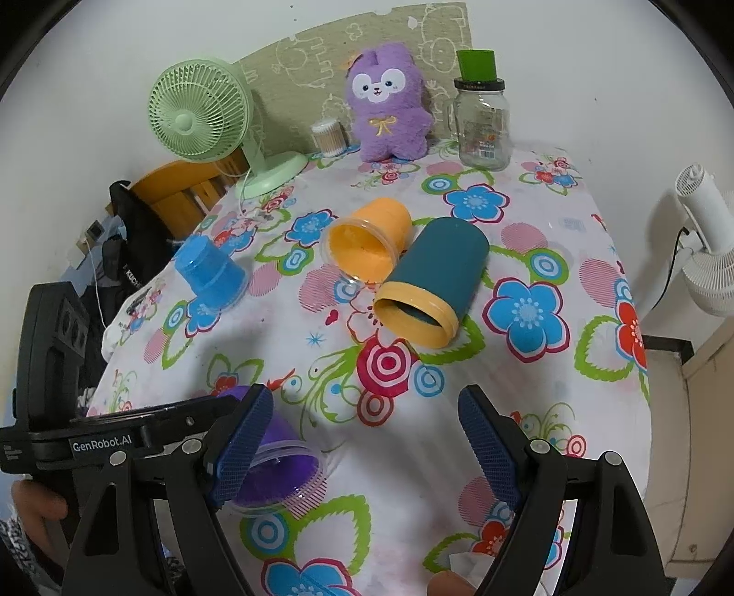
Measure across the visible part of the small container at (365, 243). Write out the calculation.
True span: about 9.0 cm
Edge pixels: (344, 273), (392, 199)
Apparent span = sqrt((392 - 344)^2 + (273 - 199)^2) = 88 px
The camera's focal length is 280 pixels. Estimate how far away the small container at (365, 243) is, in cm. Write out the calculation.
Depth = focal length * true span / apparent span = 280 * 9.0 / 88 = 28.6 cm
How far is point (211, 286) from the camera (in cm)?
28.5
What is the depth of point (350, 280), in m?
0.288
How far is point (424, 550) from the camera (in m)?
0.134
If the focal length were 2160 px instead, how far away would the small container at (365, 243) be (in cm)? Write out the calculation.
Depth = focal length * true span / apparent span = 2160 * 9.0 / 88 = 220.9 cm
